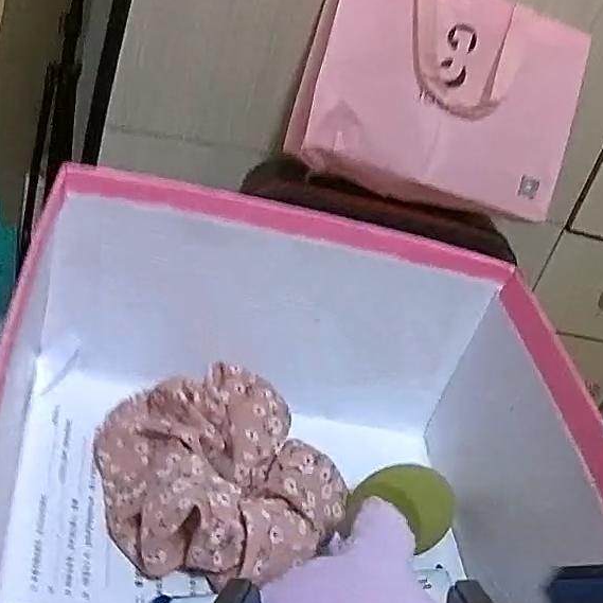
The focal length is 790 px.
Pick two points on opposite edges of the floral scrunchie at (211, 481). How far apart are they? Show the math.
Real size ≈ 8.5 cm
Edges: (112, 542), (291, 435)
Size in the image = √((291 − 112)² + (542 − 435)²) = 209 px
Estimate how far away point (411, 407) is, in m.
0.39
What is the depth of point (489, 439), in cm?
34.2
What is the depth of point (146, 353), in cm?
34.7
